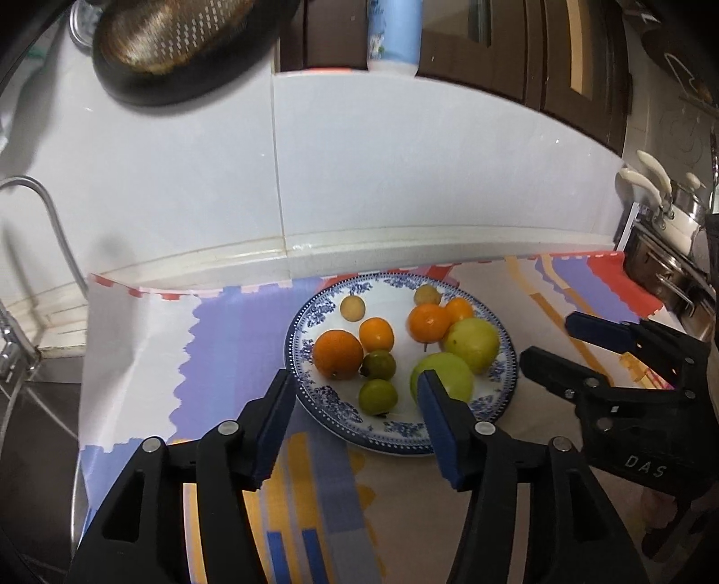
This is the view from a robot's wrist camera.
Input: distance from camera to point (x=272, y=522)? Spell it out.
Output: Fourteen centimetres.
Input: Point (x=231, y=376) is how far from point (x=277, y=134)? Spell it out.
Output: Twenty-four centimetres.
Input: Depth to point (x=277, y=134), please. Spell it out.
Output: Twenty-three centimetres.
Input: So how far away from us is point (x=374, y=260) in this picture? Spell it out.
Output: Thirty-four centimetres.
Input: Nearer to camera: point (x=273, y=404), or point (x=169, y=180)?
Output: Point (x=273, y=404).
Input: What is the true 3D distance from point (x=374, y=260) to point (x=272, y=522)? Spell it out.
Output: Twenty-nine centimetres.
